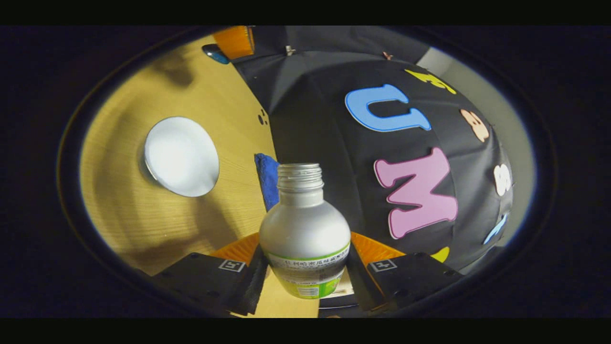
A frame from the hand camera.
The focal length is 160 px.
Input: Who is nearer to the camera, point (325, 140) or point (315, 198)? Format: JSON
Output: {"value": "point (315, 198)"}
Input: For point (227, 106) and point (314, 239), which is farther from the camera? Format: JSON
Output: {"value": "point (227, 106)"}
Input: How far away does point (219, 226) sit from the point where this was shot (centimeters)? Format: JSON
Output: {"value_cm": 18.7}
Input: Give the 3D distance separating point (412, 153) and point (325, 140). (Unit: centimeters) Format: JSON
Output: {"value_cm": 32.9}
Input: Compare the depth of point (204, 227) and point (412, 153). Which is farther? Format: JSON
Output: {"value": "point (412, 153)"}
